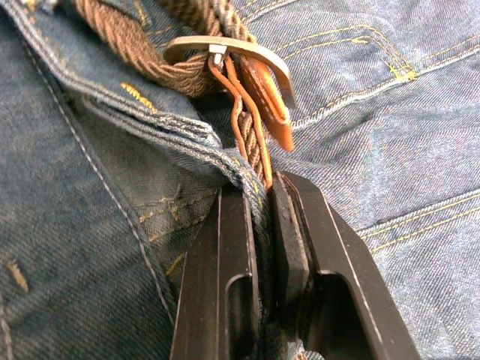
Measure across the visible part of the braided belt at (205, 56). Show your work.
Actual span ≈ 3.1 cm
Opposite edges: (176, 90), (239, 19)
Span in pixels = √((239 - 176)² + (90 - 19)²) = 95 px
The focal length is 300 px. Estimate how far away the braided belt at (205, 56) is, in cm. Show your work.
Distance from the camera = focal length × actual span / span in pixels = 300 × 3.1 / 95 = 9.8 cm
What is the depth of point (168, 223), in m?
0.10
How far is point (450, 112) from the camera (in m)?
0.15
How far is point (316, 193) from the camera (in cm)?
7.5
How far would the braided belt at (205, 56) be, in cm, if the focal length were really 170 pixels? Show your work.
Distance from the camera = focal length × actual span / span in pixels = 170 × 3.1 / 95 = 5.5 cm
